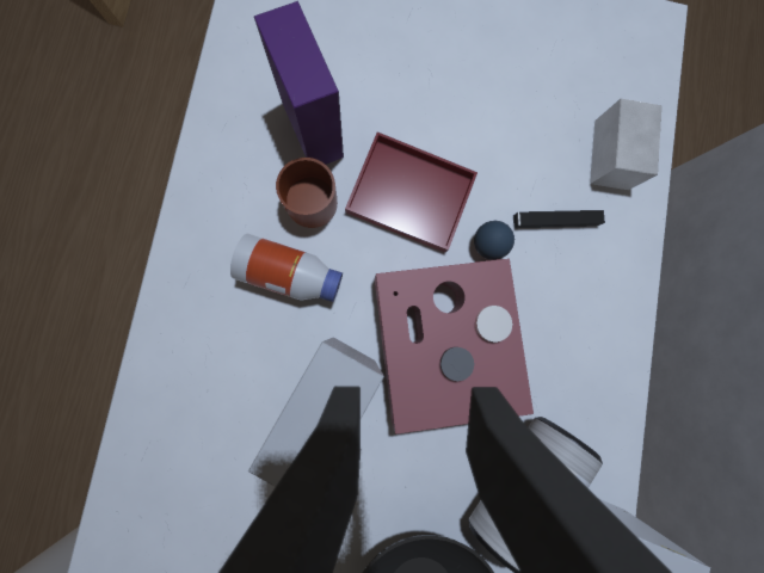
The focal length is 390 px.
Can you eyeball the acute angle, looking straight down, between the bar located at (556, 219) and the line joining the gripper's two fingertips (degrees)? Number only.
3
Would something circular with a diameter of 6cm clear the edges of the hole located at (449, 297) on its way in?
No
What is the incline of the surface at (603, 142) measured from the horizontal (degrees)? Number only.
90
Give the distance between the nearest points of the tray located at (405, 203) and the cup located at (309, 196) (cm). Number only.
1
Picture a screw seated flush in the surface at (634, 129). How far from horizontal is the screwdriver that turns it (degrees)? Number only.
90
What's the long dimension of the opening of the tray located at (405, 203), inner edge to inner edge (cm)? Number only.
11
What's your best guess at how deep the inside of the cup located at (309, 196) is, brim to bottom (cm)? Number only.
4
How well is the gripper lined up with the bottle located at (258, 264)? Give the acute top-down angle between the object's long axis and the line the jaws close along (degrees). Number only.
17
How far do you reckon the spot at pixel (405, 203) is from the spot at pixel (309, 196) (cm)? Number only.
10
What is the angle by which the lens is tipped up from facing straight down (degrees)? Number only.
7
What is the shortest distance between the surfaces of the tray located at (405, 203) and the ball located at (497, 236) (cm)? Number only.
2
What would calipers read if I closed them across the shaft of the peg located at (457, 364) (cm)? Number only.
3
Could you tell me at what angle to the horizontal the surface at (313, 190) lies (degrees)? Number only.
0
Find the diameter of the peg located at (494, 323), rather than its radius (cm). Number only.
3
